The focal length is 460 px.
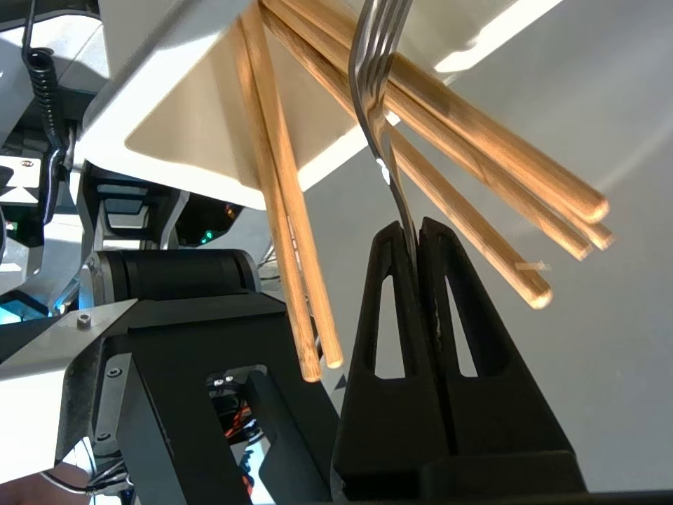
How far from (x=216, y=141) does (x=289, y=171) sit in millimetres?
26

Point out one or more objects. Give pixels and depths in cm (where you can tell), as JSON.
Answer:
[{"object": "caddy", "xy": [195, 132], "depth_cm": 15.5}, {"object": "chopsticks", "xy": [286, 211], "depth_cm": 16.9}, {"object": "dark fork", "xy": [378, 106]}]

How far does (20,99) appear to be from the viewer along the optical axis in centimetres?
54.2

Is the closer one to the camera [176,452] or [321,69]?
[321,69]

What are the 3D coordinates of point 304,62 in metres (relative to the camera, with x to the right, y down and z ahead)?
(-0.011, -0.069, 0.169)

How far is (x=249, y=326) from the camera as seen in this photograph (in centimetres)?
48.1

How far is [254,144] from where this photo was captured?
16.8 centimetres

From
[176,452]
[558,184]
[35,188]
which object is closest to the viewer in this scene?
[558,184]

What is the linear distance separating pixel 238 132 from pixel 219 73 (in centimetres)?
2.1

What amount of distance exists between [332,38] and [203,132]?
53 mm

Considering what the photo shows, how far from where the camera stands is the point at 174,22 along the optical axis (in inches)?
4.27

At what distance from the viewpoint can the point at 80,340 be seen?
1.323 feet

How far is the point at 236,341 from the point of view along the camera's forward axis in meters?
0.460

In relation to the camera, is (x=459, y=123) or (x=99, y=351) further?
(x=99, y=351)

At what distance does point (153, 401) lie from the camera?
0.381 m

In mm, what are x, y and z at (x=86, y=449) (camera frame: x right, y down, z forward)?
(-258, 205, 493)

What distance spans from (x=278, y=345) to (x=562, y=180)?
0.396 meters

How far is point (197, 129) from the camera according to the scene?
156mm
